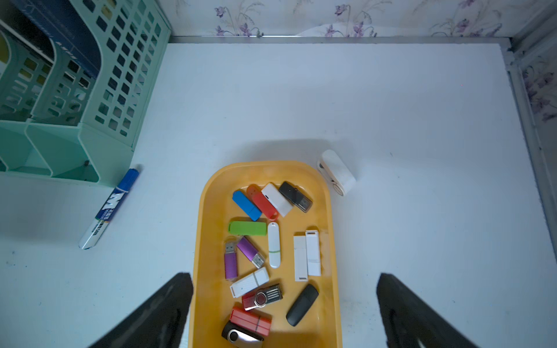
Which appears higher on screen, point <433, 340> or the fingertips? The fingertips.
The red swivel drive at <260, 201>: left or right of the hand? Left.
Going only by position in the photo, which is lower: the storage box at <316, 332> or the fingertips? The storage box at <316, 332>.
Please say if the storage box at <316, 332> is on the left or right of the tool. Right.
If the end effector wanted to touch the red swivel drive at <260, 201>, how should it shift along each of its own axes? 1.1 inches to the left, then 3.0 inches down, then 7.1 inches forward.
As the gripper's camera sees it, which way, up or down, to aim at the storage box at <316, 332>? Down.
